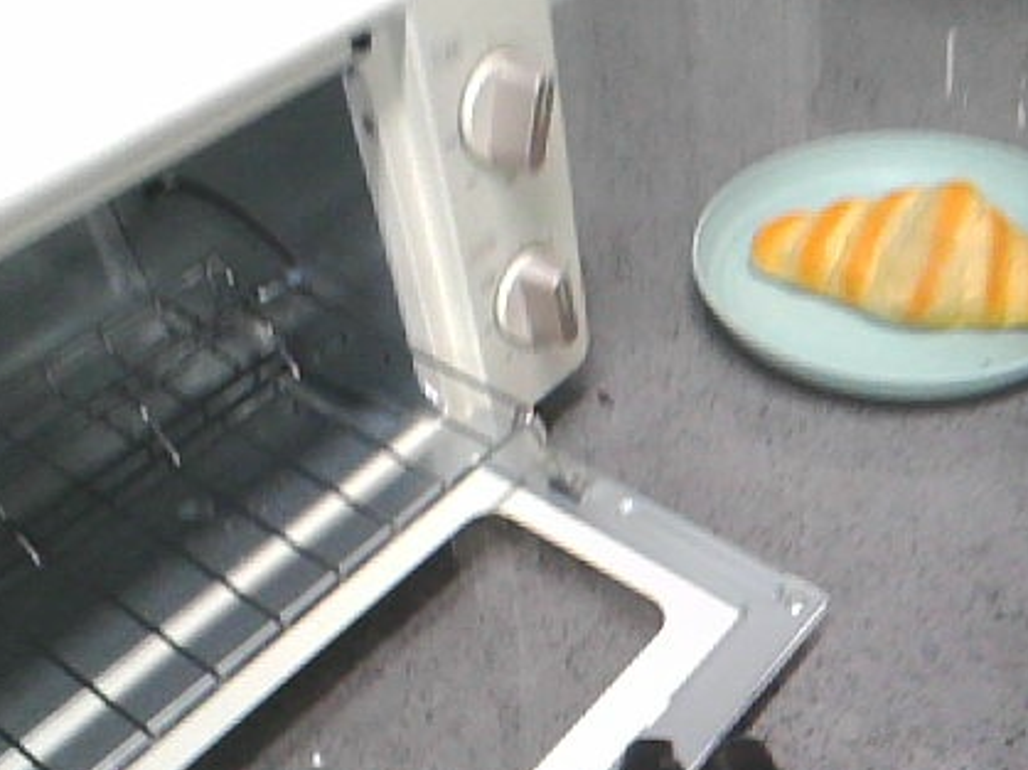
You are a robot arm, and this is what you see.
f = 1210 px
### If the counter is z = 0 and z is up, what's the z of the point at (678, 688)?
Its height is 3 cm.

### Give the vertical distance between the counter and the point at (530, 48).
Its height is 17 cm.

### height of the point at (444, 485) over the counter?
It's 4 cm up.

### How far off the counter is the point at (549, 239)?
Its height is 10 cm.

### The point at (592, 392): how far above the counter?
It's 0 cm up.

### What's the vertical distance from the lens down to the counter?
The camera is at 35 cm.

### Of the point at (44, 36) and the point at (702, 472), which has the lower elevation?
The point at (702, 472) is lower.

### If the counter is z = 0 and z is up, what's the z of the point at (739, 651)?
Its height is 3 cm.

